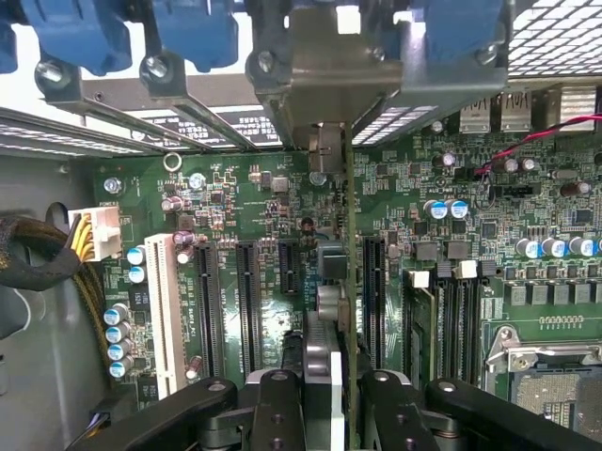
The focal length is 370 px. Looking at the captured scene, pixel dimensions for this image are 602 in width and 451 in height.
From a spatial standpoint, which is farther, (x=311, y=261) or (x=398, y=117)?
(x=311, y=261)

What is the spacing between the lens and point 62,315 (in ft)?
0.542

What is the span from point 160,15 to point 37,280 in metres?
0.113

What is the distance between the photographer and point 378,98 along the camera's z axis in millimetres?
77

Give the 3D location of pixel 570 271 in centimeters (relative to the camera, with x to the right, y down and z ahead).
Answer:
(13.3, 2.0, 18.1)

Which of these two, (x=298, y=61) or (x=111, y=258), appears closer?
(x=298, y=61)

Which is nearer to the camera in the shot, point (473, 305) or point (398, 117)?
point (398, 117)

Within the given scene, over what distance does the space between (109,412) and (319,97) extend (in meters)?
0.174

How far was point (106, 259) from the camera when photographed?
183mm

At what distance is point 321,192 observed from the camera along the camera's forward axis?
17.9 cm

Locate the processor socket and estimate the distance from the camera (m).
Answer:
(550, 376), 0.186 m

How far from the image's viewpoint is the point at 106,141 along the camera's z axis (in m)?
0.130

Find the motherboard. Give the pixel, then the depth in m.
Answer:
(254, 197), 0.180 m

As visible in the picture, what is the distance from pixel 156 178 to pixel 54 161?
4.3 centimetres

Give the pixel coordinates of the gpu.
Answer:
(347, 216)

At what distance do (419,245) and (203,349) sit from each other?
118mm

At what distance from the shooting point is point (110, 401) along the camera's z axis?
0.586ft

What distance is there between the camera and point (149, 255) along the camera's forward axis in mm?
170

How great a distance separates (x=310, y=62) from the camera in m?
0.067

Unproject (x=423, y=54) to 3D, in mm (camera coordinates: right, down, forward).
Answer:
(23, -32, 67)
